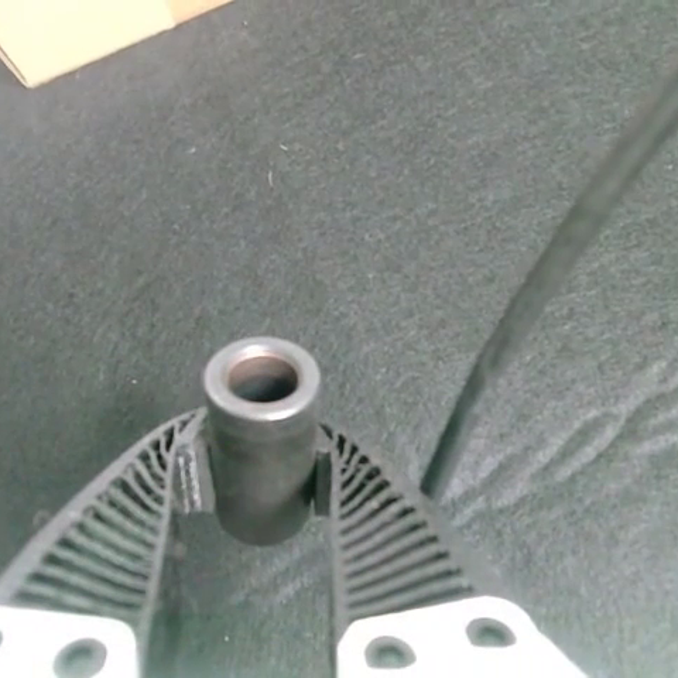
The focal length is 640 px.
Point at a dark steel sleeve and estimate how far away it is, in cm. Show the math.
Pixel: (260, 382)
Edges: (209, 441), (315, 441)
Span in pixels = 315 - 209 = 106 px
Real span: about 1.9 cm
Distance = focal length * real span / span in pixels = 640 * 1.9 / 106 = 11.5 cm
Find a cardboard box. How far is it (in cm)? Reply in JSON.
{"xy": [44, 38], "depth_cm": 21.9}
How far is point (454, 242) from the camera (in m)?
0.186
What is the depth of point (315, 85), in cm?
21.3
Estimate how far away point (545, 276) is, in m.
0.178
